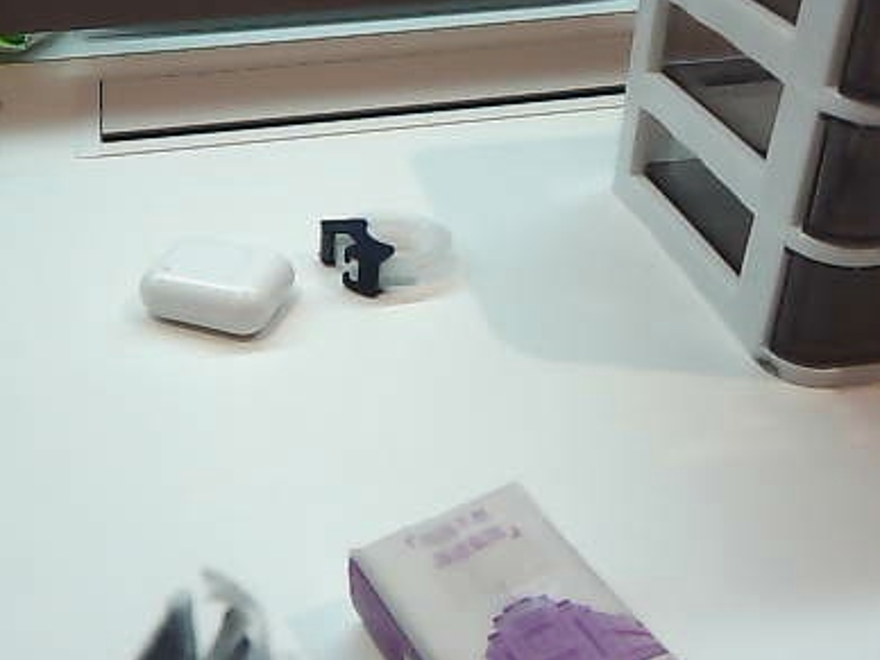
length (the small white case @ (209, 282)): 5.4cm
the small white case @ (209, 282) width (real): 3.5cm
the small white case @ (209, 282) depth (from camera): 39.4cm
